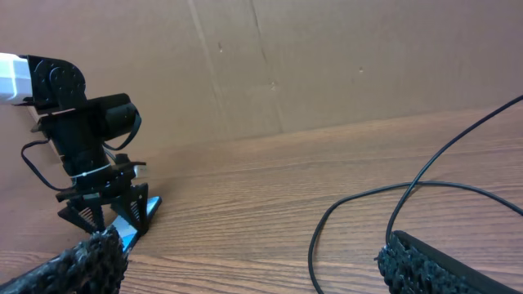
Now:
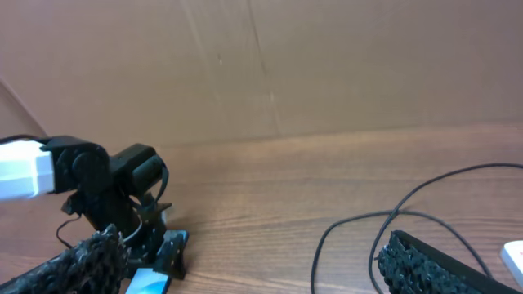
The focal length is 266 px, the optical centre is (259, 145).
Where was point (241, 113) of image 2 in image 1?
[241, 106]
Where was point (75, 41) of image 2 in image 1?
[83, 37]
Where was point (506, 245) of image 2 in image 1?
out of view
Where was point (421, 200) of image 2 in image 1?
[449, 172]
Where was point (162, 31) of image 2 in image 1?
[164, 20]
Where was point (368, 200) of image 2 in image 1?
[382, 177]
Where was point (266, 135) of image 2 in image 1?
[268, 131]
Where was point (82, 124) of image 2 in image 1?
hidden
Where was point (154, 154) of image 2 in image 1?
[130, 103]
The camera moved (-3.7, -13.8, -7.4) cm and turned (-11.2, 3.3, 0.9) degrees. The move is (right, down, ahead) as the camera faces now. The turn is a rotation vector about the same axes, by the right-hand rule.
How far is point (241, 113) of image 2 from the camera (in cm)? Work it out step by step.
In image 1: (241, 106)
Lens distortion: small
Corrected for the turn = (241, 106) rotated by (11.2, -3.3, -0.9) degrees = (223, 51)
Parallax in y = 51 - 113 = -62 px
Pixels from centre = 51 - 145 = -94 px
Depth = (focal length × move down - pixels from centre × move ahead) / parallax = (266 × (-13.8) - (-94) × (-7.4)) / (-62) = (-3670.8 - 695.6) / (-62) = -4366.4 / (-62) = 70.4 cm
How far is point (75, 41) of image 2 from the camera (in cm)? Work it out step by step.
In image 1: (83, 37)
Lens distortion: small
Corrected for the turn = (83, 37) rotated by (11.2, -3.3, -0.9) degrees = (36, -33)
Parallax in y = -33 - 41 = -74 px
Pixels from centre = -33 - 145 = -178 px
Depth = (focal length × move down - pixels from centre × move ahead) / parallax = (266 × (-13.8) - (-178) × (-7.4)) / (-74) = (-3670.8 - 1317.2) / (-74) = -4988 / (-74) = 67.4 cm
